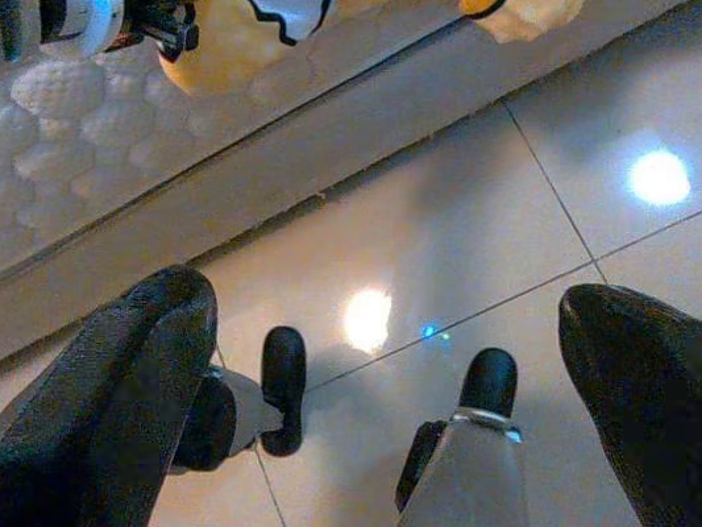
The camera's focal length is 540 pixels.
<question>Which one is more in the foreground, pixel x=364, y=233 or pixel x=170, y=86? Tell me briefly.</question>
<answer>Pixel x=170, y=86 is nearer.</answer>
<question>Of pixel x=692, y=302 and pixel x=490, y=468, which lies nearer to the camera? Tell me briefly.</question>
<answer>Pixel x=490, y=468 sits closer.</answer>
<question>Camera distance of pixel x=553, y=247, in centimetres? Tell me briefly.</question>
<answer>Pixel x=553, y=247 sits about 70.8 centimeters away.</answer>
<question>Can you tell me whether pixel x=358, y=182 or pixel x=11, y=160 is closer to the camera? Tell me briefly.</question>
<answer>Pixel x=11, y=160, it seems.</answer>
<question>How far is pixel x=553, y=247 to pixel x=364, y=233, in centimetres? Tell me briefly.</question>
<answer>My estimate is 25.7 centimeters.</answer>
